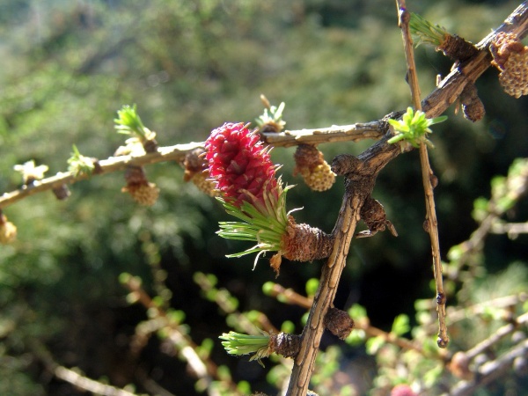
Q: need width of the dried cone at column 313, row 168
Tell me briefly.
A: Maybe 0.9 centimeters.
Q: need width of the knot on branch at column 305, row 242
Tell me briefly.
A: Maybe 0.8 centimeters.
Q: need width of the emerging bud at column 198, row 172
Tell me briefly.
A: Maybe 0.7 centimeters.
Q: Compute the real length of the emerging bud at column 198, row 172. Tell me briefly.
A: Roughly 1.3 centimeters at its longest.
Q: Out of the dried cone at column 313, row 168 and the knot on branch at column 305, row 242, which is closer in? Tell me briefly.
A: The knot on branch is the nearer one.
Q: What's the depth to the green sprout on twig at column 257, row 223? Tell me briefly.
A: It's 16.3 centimeters away.
